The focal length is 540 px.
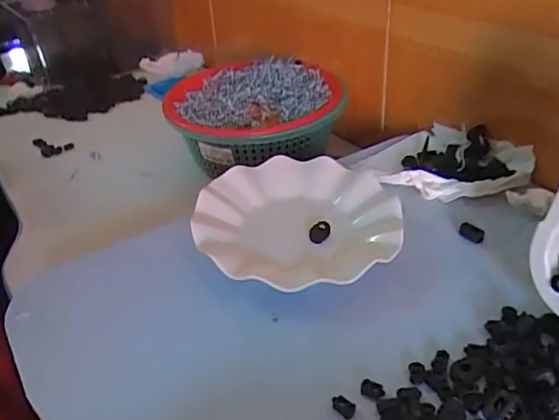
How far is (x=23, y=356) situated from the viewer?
389mm

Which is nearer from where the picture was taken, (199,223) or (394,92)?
(199,223)

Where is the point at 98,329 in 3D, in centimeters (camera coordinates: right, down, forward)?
(-14.0, 9.2, 41.2)

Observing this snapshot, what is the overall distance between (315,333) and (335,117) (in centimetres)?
33.5

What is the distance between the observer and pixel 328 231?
0.478 meters

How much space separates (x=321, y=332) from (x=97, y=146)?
1.867ft

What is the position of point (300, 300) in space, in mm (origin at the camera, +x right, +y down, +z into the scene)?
(16, 69, 409)

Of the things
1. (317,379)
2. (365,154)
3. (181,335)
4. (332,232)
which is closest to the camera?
(317,379)

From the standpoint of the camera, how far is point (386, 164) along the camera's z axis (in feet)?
1.877

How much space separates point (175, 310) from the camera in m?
0.414

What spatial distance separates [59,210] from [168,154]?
156 mm

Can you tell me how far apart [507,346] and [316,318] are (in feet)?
0.440

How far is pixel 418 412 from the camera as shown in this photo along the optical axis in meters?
0.331

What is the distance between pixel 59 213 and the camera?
2.242 ft

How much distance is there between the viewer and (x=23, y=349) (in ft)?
1.289

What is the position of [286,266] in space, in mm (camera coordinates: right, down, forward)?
(6, 47, 443)

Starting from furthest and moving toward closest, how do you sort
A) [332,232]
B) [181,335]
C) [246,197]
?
1. [246,197]
2. [332,232]
3. [181,335]

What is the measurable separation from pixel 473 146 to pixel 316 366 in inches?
12.13

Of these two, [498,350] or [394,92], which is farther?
[394,92]

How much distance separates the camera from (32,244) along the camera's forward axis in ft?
2.084

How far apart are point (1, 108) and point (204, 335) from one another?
2.650 feet

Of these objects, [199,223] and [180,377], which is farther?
[199,223]

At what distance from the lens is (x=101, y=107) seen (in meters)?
1.047
